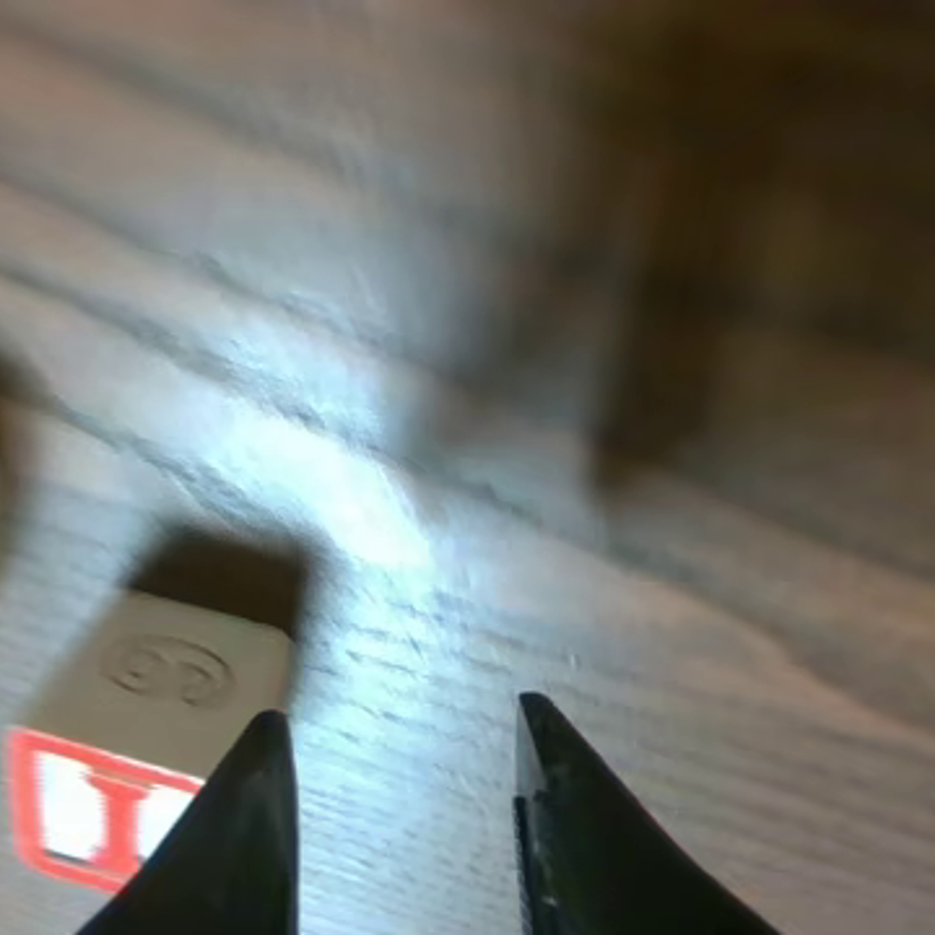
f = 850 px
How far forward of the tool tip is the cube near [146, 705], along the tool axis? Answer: 20 millimeters
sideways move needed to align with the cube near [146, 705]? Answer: 32 millimeters to the left
